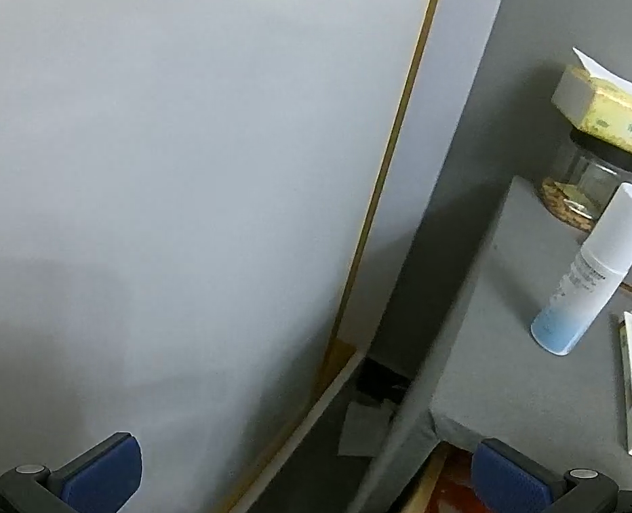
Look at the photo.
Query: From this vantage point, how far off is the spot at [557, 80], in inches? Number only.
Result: 21.5
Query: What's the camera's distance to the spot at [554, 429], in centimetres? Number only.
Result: 26.4
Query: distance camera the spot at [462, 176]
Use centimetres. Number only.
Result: 66.5
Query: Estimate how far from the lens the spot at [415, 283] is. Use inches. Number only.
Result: 30.2
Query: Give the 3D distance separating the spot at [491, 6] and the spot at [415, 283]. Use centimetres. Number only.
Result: 43.4
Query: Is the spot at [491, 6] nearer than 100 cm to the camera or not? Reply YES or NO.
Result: YES
